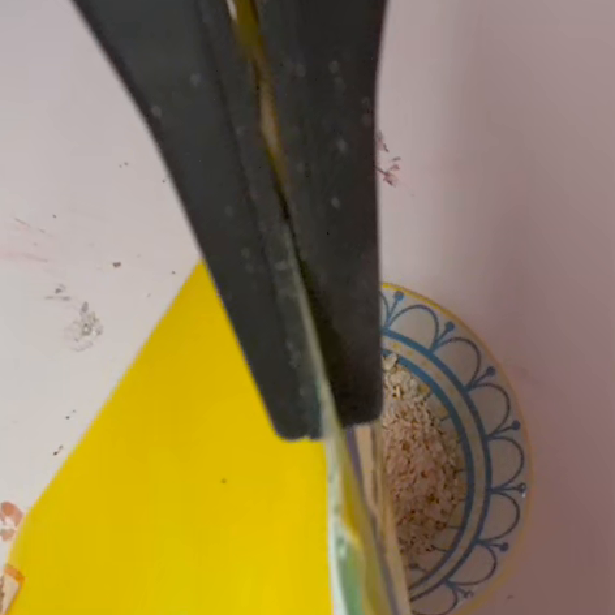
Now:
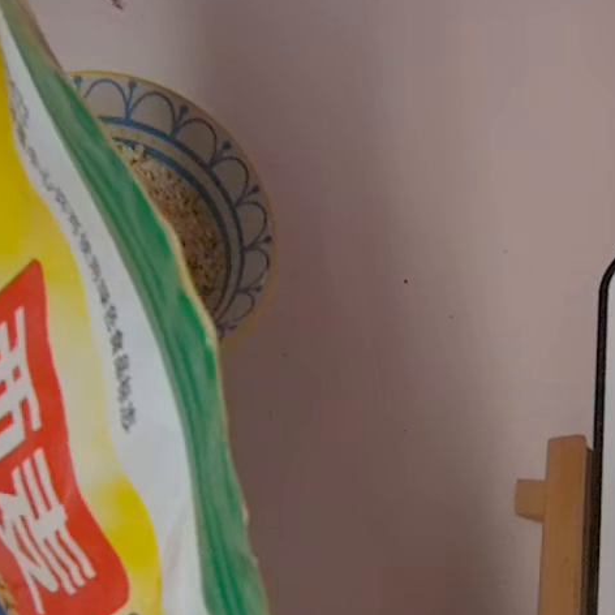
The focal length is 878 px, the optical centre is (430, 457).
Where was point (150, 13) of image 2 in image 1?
[424, 199]
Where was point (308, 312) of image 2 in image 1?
[544, 547]
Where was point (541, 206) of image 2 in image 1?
out of view
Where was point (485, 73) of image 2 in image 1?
out of view
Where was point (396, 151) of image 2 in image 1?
out of view
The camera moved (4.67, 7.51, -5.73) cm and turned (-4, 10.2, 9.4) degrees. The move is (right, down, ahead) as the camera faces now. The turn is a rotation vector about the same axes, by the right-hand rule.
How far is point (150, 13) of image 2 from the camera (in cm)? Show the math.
In image 1: (424, 199)
Lens distortion: small, but non-square pixels can throw off triangulation
Estimated depth ≈ 43.8 cm
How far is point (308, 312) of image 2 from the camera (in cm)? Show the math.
In image 1: (544, 547)
Lens distortion: small, but non-square pixels can throw off triangulation
Estimated depth ≈ 44.4 cm
